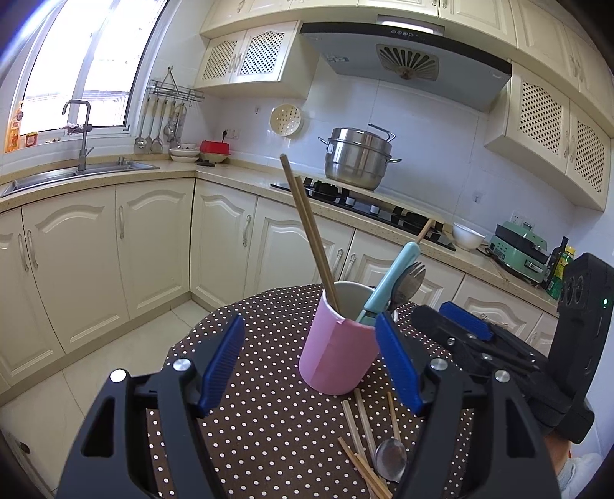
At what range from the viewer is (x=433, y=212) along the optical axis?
1113 millimetres

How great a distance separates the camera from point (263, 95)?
4.196 ft

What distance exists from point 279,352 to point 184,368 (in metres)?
0.229

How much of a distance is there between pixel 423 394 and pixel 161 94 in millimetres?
1722

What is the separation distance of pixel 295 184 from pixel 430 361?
0.164 m

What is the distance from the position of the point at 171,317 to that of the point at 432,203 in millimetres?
1547

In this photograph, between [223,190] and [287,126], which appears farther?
[287,126]

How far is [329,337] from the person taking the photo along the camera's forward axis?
0.684 feet

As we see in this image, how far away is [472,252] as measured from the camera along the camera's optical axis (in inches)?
31.02

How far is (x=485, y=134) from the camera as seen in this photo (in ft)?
2.812

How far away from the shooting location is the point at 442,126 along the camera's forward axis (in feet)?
3.153

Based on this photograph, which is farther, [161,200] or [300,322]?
[161,200]

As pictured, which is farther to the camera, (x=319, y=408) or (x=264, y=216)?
(x=264, y=216)

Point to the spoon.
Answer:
(390, 459)

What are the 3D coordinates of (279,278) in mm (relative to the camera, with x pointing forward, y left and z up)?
(958, 117, -92)

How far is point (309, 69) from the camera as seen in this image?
109.0 cm

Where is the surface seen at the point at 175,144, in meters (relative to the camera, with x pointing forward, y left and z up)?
(1.302, 0.919, 0.769)

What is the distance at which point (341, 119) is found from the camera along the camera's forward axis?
1194mm
